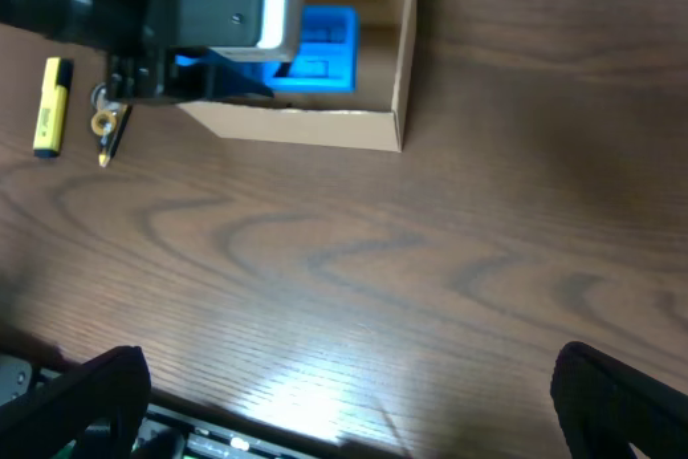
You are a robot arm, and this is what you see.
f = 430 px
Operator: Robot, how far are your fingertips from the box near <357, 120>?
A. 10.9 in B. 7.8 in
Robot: A
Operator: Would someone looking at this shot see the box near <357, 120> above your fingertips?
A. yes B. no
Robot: A
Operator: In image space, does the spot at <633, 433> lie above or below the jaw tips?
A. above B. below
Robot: B
